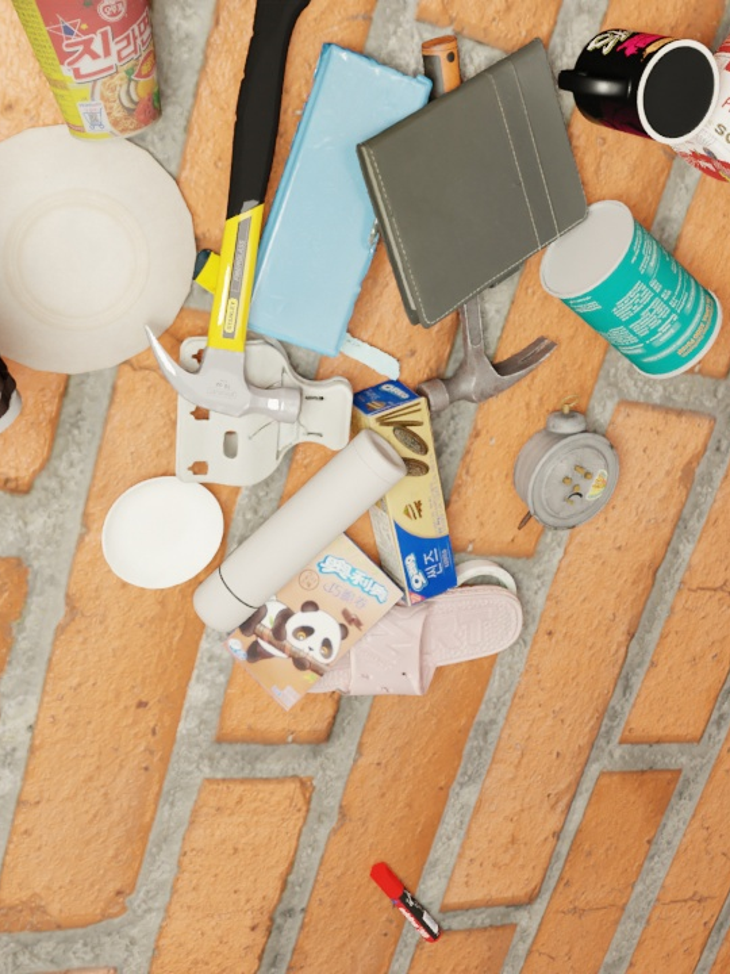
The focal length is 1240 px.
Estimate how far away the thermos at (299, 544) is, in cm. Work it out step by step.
Edges: (202, 622), (391, 446)
Actual size across the line of sight ≈ 22.3 cm
Size in pixels = √((391 - 202)² + (622 - 446)²) = 258 px
Distance = focal length · actual size / size in pixels = 1240 · 22.3 / 258 = 107.2 cm
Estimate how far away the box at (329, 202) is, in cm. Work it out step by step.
Edges: (374, 59), (283, 342)
Actual size across the line of sight ≈ 23.9 cm
Size in pixels = √((374 - 283)² + (342 - 59)²) = 297 px
Distance = focal length · actual size / size in pixels = 1240 · 23.9 / 297 = 99.8 cm
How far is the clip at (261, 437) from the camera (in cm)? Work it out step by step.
Edges: (177, 411), (352, 411)
Actual size across the line of sight ≈ 14.6 cm
Size in pixels = 352 - 177 = 175 px
Distance = focal length · actual size / size in pixels = 1240 · 14.6 / 175 = 103.5 cm
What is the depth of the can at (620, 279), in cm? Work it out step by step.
Edges: (567, 231), (697, 364)
Actual size across the line of sight ≈ 16.8 cm
Size in pixels = √((697 - 567)² + (364 - 231)²) = 186 px
Distance = focal length · actual size / size in pixels = 1240 · 16.8 / 186 = 112.0 cm
